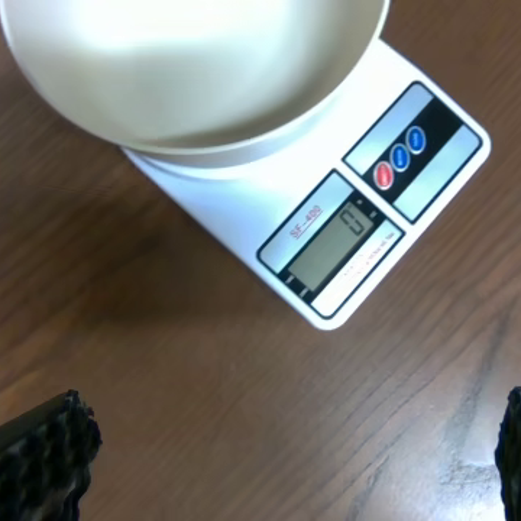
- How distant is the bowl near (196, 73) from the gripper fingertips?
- 21.8 cm
